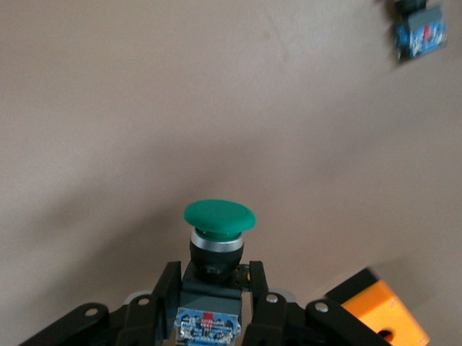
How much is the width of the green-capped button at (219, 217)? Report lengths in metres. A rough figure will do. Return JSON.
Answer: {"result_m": 0.04}
